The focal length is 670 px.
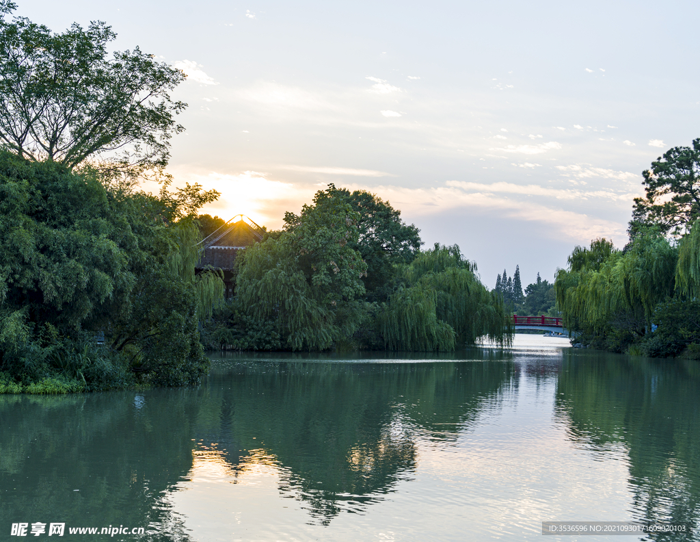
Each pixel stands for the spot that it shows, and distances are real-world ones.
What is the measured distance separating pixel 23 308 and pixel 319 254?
2193cm

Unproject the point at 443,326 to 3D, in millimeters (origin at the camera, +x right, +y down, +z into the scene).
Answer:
(5273, 3087, 37656)

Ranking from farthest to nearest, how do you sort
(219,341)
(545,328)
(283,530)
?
(545,328) → (219,341) → (283,530)

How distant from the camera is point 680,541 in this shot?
232 inches

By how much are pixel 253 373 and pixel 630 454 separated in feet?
47.4

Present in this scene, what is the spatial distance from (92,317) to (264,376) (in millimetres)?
6385

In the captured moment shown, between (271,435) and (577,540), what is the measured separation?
5.65m

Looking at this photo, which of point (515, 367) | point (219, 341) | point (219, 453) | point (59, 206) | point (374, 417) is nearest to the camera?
point (219, 453)

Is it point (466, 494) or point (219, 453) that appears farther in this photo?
point (219, 453)

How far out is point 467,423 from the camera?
40.5ft

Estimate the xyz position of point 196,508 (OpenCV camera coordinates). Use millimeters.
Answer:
(-1502, 2325, 6570)

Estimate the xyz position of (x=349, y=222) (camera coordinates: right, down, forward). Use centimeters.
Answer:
(-2, -271, 3722)

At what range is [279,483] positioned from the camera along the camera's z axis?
7.59m

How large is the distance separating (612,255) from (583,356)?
9016 mm

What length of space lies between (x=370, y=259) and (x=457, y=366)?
1611 cm

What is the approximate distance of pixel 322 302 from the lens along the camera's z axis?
35.5 m

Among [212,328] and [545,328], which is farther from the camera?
[545,328]

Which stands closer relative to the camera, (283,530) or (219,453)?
(283,530)

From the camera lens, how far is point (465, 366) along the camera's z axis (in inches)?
1079

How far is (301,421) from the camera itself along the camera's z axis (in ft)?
39.7

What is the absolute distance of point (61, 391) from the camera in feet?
49.4

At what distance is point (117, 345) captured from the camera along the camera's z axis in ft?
60.1

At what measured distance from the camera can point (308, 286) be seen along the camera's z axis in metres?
35.3
